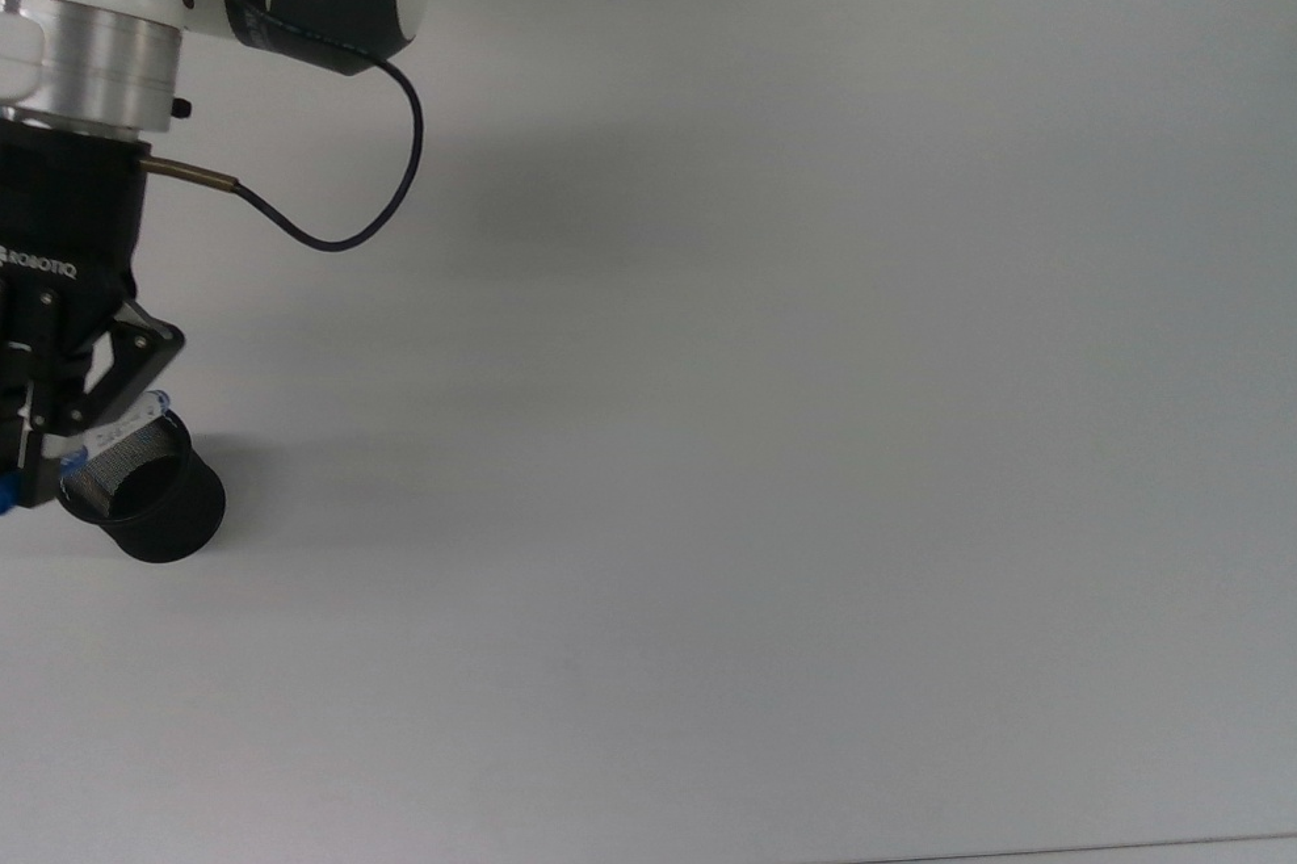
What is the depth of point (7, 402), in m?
0.544
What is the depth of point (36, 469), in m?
0.539
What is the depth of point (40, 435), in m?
0.537
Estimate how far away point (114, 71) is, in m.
0.492
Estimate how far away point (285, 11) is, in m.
0.566
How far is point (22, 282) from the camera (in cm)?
52.5
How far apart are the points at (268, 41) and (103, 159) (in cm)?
12.5
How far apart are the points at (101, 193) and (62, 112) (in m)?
0.036
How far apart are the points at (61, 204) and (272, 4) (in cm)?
14.4
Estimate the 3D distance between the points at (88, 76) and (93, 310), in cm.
10.3
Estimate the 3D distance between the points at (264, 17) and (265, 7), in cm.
0.7
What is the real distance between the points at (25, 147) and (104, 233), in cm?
4.6
